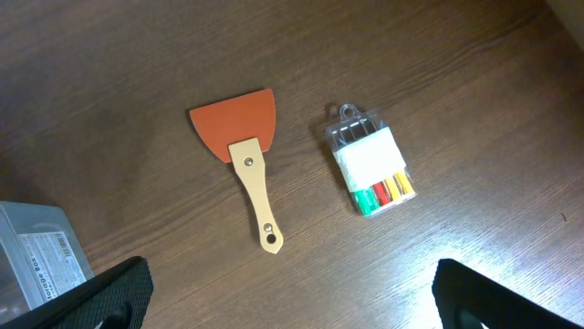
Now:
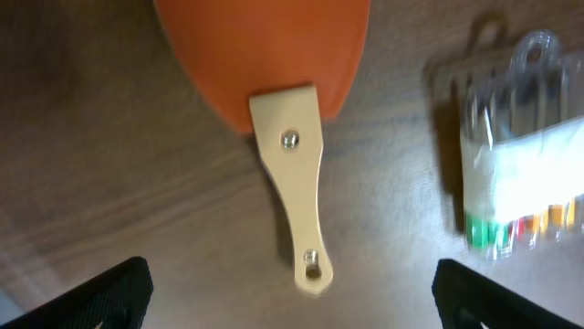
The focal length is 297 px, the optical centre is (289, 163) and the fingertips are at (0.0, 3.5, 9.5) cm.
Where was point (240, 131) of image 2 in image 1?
[225, 161]
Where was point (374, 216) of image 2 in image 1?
[303, 205]
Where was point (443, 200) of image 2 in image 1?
[340, 193]
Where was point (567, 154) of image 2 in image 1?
[376, 149]
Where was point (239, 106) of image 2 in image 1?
[224, 150]
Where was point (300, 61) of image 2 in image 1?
[249, 128]
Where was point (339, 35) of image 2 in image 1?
[264, 116]
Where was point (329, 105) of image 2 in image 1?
[265, 145]
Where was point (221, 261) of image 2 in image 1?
[219, 244]
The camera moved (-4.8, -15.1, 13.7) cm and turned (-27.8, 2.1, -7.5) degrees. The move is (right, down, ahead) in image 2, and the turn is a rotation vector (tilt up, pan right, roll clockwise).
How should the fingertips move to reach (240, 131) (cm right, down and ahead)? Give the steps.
Match in image 1: (225, 161)
Lens distortion: small
Corrected for the turn = (225, 161) rotated by (27.8, -2.1, 7.5) degrees = (215, -8)
Disparity in y = -8 - 131 = -139 px
Pixels from centre = -8 - 163 = -171 px
Depth = (focal length * move down - pixels from centre * move ahead) / disparity = (297 * (-15.1) - (-171) * 13.7) / (-139) = (-4484.7 - (-2342.7)) / (-139) = -2142 / (-139) = 15.4 cm
Right of the camera = (x - centre x) * depth / focal length = (240 - 289) * 15.4 / 297 = -2.5 cm
Down from the camera = (y - centre y) * depth / focal length = (131 - 163) * 15.4 / 297 = -1.7 cm
From the fingertips = (right, down, depth) - fingertips = (-2.5, -1.7, 15.4) - (0.0, 3.5, 9.5) = (-2.5, -5.2, 5.9) cm
Between the fingers? no
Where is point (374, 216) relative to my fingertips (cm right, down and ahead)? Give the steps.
Match in image 1: (303, 205)
Lens distortion: small
Corrected for the turn = (303, 205) rotated by (27.8, -2.1, 7.5) degrees = (296, 58)
Disparity in y = 58 - 216 = -158 px
Pixels from centre = 58 - 163 = -105 px
Depth = (focal length * move down - pixels from centre * move ahead) / disparity = (297 * (-15.1) - (-105) * 13.7) / (-158) = (-4484.7 - (-1438.5)) / (-158) = -3046.2 / (-158) = 19.3 cm
Right of the camera = (x - centre x) * depth / focal length = (374 - 289) * 19.3 / 297 = 5.5 cm
Down from the camera = (y - centre y) * depth / focal length = (216 - 163) * 19.3 / 297 = 3.4 cm
From the fingertips = (right, down, depth) - fingertips = (5.5, 3.4, 19.3) - (0.0, 3.5, 9.5) = (5.5, -0.1, 9.8) cm
Between the fingers? no
